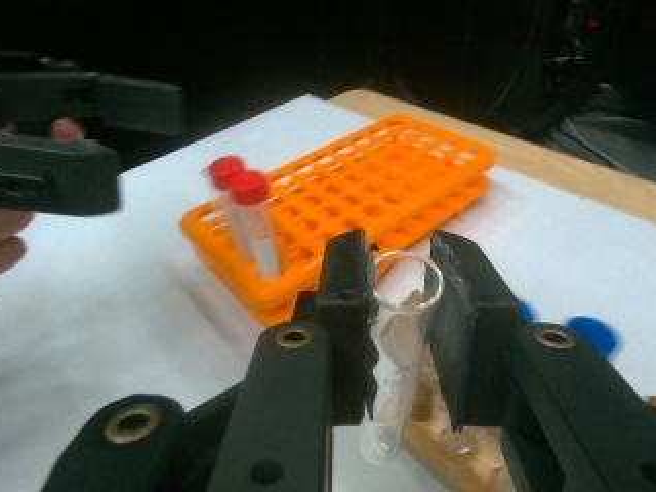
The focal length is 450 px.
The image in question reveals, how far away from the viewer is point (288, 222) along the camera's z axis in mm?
328

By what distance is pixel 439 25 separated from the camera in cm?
143.8

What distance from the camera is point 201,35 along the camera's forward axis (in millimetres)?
1129

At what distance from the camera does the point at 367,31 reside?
1.542 metres

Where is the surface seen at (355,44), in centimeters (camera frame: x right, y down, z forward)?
(10.2, -73.1, 160.4)

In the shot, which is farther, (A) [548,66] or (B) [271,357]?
(A) [548,66]

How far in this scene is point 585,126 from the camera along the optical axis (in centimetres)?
172.2

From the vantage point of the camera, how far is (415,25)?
58.38 inches

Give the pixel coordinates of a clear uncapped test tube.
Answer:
(396, 349)

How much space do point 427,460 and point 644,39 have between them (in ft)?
6.020

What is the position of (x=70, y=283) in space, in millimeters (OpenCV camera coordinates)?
(-212, 31, 379)

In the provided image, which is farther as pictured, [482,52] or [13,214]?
[482,52]

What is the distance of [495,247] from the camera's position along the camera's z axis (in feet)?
1.148

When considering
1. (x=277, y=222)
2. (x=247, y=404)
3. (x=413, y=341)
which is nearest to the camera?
(x=247, y=404)

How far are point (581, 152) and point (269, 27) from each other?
1174mm

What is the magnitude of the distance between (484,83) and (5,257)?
1.527 meters

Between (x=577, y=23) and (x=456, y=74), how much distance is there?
62.7 centimetres

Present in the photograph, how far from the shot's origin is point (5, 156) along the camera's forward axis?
15.0cm
